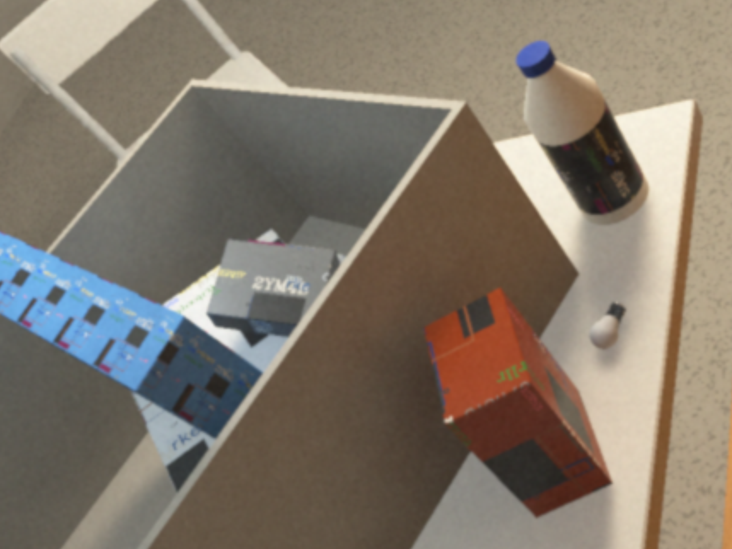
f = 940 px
Is the spot at (359, 217) located more distant from the camera compared to the box at pixel (268, 285)? Reply YES or NO. Answer: YES
At what distance from the camera does the spot at (555, 219) appear (m)? Tell me briefly. Answer: Around 0.899 metres.
Camera distance of the bulb at pixel (608, 328) (m)? Answer in a sentence. Answer: Its depth is about 0.759 metres.
What is the distance between the camera and the bottle at pixel (580, 137) (m)? Tell me briefly. Answer: 0.782 metres from the camera.
which one closer to camera, the spot at (149, 152) or the spot at (359, 488)? Answer in a sentence. Answer: The spot at (359, 488) sits closer.
i need the depth for the spot at (541, 491)
I need it in m. Tell me briefly. Answer: About 0.691 metres from the camera.
